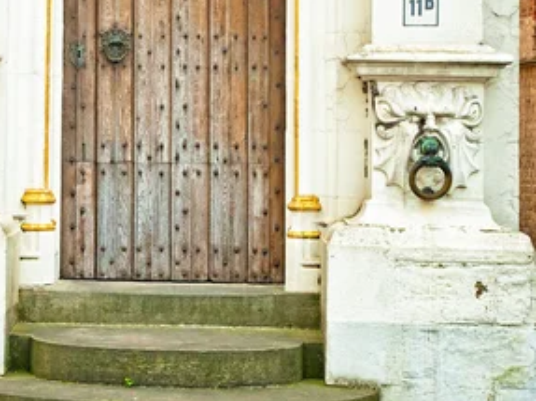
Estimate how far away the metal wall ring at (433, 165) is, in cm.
934.4
